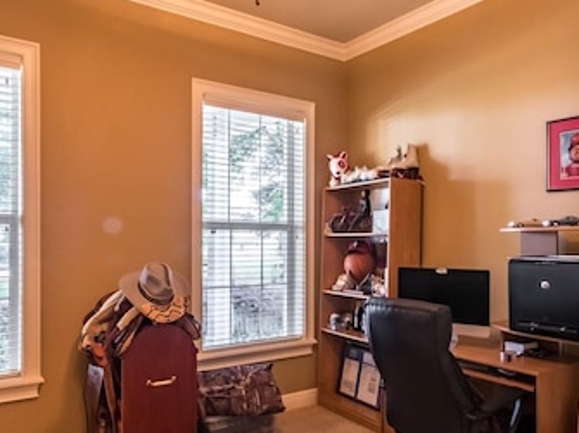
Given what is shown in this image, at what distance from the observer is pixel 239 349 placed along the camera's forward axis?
341 centimetres

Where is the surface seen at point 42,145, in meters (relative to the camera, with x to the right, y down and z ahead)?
(-1.35, -0.38, 2.72)

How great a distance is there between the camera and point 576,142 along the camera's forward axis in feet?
8.59

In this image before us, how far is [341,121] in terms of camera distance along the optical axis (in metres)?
4.07

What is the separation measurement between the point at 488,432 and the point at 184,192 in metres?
2.18

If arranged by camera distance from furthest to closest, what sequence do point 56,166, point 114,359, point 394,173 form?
point 394,173
point 56,166
point 114,359

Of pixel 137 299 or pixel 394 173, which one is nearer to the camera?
pixel 137 299

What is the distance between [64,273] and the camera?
9.09 ft

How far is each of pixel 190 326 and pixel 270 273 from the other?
3.96ft

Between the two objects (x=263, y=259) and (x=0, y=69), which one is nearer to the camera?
(x=0, y=69)

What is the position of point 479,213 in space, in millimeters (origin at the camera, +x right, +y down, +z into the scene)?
(1157, -14, 3079)

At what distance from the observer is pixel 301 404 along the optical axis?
369 cm

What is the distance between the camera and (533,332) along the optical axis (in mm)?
2337

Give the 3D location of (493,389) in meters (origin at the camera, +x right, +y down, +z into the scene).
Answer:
(1.17, 1.00, 2.85)

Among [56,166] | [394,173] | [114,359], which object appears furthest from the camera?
[394,173]

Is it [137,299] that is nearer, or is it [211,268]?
[137,299]

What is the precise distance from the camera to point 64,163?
2795 millimetres

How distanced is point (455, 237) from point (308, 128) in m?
1.38

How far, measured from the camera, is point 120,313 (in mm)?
2518

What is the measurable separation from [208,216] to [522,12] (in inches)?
87.9

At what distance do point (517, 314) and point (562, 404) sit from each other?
437mm

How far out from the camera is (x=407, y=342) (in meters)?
2.10

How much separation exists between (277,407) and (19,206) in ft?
6.07
